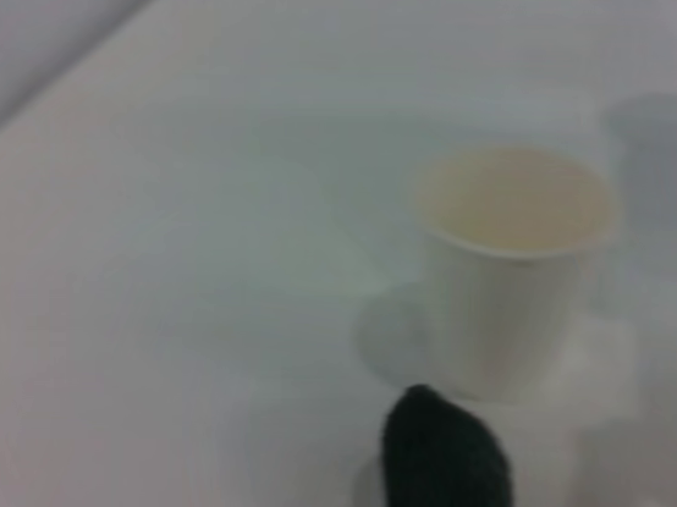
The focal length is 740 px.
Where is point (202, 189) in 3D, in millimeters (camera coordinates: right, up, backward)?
(-75, 35, -409)

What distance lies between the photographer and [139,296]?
1.114 feet

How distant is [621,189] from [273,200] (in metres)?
0.186

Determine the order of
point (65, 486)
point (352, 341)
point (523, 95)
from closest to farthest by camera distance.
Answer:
point (65, 486) < point (352, 341) < point (523, 95)

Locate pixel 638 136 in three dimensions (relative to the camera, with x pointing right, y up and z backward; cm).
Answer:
(17.8, 7.0, -44.8)

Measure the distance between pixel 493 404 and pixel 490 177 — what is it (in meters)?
0.088

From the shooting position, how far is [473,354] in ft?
0.895

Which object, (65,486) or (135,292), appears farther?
(135,292)

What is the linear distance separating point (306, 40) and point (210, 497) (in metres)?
0.396

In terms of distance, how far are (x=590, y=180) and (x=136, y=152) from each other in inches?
10.85

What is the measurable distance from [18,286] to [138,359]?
8.1cm

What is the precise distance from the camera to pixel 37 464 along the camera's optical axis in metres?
0.268

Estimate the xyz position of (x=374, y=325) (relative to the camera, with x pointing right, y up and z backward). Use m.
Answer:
(0.016, -0.031, -0.323)

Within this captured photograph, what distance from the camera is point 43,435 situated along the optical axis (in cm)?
27.9

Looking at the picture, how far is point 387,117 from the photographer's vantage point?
1.545 feet

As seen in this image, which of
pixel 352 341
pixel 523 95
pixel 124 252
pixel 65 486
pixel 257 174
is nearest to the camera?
pixel 65 486

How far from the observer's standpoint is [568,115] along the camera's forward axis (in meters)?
0.470

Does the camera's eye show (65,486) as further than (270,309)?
No

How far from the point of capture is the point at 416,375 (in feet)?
0.981

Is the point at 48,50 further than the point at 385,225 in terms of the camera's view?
Yes

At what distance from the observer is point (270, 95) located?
19.52 inches

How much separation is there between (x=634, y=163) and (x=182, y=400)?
285 millimetres

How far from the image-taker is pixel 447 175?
0.919ft
